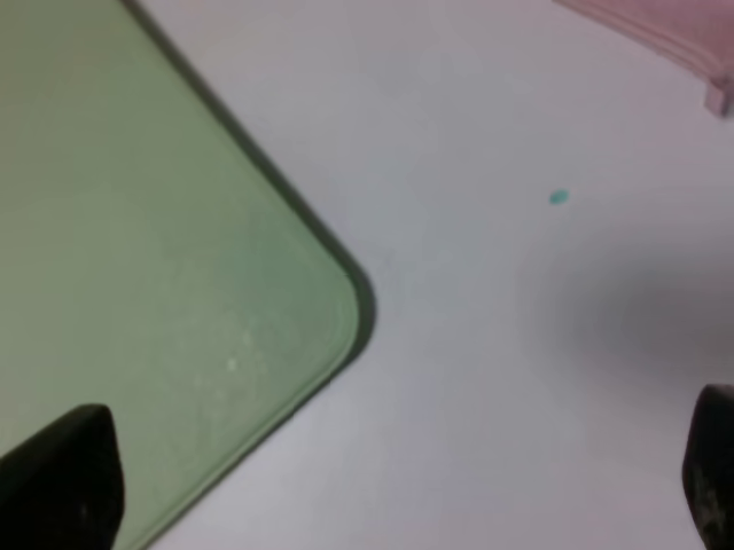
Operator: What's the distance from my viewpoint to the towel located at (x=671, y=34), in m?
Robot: 0.310
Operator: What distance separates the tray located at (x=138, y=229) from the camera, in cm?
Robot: 36.5
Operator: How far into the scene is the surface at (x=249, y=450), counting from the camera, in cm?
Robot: 35.4
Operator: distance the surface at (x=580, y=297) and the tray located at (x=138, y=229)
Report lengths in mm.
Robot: 226
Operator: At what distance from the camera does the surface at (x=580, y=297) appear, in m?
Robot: 0.324
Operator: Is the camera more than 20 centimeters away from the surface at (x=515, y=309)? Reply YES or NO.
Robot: YES
